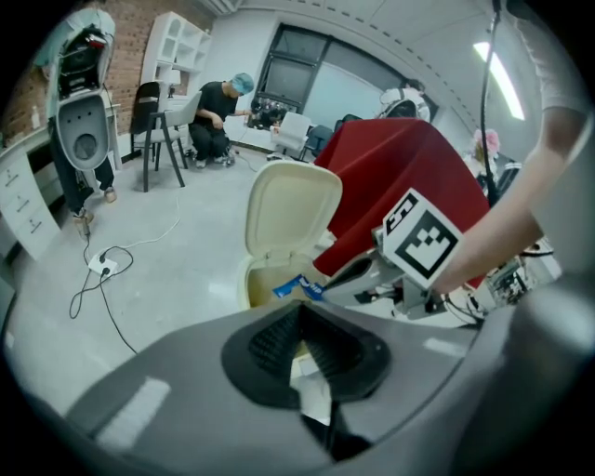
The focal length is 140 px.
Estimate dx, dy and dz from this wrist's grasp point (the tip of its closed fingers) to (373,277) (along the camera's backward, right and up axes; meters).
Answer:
(-0.047, 0.083, -0.002)

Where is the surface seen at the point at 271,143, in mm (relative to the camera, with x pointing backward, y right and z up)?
(-2348, -525, 1666)

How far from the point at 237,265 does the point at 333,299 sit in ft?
2.17

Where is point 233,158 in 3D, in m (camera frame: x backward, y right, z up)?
(-1.575, -0.830, 0.944)

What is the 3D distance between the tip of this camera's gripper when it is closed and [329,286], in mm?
119

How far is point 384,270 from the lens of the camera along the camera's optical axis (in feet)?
0.50

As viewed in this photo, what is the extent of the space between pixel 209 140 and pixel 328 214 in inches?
65.34

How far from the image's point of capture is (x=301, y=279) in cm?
24.6

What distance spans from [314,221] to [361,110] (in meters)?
3.20

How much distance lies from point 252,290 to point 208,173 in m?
1.52

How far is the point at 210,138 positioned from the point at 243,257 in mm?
1411

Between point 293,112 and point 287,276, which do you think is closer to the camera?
point 287,276

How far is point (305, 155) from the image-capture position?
2.48m

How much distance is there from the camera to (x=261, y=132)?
2.21 meters

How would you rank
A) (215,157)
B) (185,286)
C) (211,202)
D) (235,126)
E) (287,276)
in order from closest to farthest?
(287,276), (185,286), (211,202), (215,157), (235,126)

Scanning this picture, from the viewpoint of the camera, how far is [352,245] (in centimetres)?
26.7

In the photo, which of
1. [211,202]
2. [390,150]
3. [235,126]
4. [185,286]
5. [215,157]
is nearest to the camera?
[390,150]

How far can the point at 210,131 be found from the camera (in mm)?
1232

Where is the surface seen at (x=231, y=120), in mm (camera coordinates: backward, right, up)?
(-1994, -1230, 2033)

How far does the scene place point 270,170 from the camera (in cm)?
19.9

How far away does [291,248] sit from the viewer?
1.209 feet

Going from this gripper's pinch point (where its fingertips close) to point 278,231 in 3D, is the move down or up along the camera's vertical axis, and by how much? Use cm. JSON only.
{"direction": "up", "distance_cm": 5.7}

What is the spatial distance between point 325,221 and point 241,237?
2.277 feet

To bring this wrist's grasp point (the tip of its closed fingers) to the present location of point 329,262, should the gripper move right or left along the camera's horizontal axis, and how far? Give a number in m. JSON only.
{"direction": "right", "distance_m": 0.059}

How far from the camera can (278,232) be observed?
31.8 cm

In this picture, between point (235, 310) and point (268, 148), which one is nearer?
point (235, 310)
